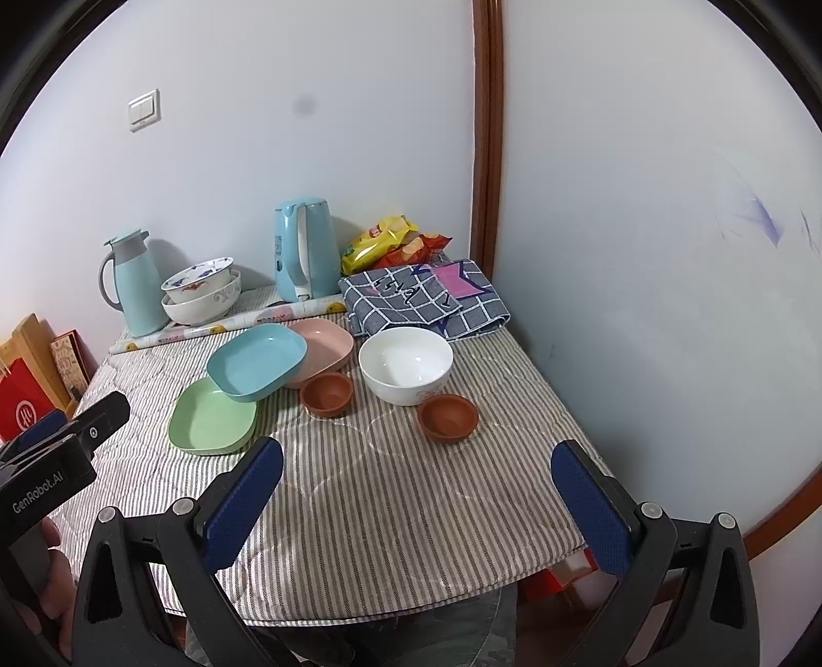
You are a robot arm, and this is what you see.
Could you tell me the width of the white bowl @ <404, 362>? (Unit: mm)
116 millimetres

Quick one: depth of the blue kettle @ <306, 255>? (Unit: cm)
55 centimetres

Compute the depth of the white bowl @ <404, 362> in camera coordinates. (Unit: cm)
45 centimetres

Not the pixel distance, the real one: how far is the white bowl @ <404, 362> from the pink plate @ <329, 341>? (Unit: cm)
15 centimetres

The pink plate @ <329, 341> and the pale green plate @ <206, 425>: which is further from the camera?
the pink plate

